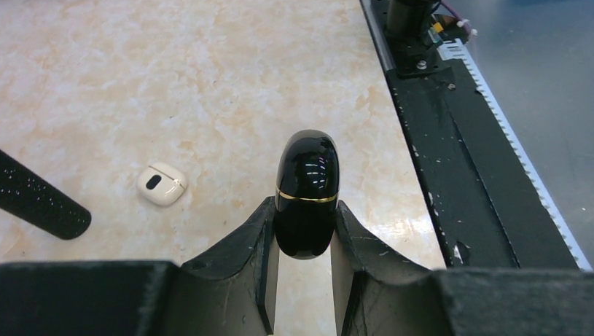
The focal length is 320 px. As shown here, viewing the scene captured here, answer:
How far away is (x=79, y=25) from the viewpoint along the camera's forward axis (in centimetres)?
56.9

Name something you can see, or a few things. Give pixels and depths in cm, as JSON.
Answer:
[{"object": "black base rail", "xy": [456, 138], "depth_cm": 38.3}, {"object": "glossy black charging case", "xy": [308, 183], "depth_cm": 10.4}]

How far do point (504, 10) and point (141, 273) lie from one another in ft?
2.168

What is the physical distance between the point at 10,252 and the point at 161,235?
0.162 m

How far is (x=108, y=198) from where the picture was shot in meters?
0.370

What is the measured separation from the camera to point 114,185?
1.247ft

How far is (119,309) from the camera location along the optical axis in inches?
1.24

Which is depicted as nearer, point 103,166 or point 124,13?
point 103,166

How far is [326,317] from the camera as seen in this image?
28.8cm

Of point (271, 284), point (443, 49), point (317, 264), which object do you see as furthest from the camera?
point (443, 49)

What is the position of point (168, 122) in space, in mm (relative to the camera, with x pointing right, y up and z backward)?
(-174, 61, -430)

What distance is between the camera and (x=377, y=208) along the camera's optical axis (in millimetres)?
344

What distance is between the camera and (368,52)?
1.581 ft

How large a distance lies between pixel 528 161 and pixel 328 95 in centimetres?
25.8

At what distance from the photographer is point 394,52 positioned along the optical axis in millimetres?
462

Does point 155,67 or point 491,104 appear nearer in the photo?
point 491,104

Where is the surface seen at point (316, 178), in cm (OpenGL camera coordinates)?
(0.7, -0.4, -10.5)

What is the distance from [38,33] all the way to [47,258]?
0.443 metres
